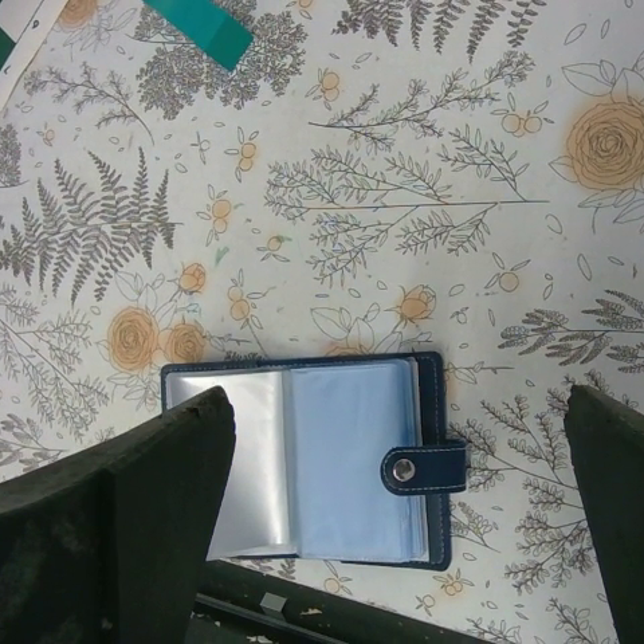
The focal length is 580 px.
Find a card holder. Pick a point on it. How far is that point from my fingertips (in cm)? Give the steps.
Where the fingertips would meet: at (399, 400), depth: about 14.9 cm
Card holder: at (370, 470), depth: about 28.0 cm
Ahead = object depth - fingertip depth = 28.0 - 14.9 = 13.1 cm
Right of the fingertips: about -1.5 cm
Down from the fingertips: about 5.0 cm
Total distance = sqrt(ahead^2 + right^2 + down^2) = sqrt(13.1^2 + (-1.5)^2 + 5.0^2) = 14.1 cm
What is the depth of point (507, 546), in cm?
26.8
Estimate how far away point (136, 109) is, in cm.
36.3
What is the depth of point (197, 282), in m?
0.338
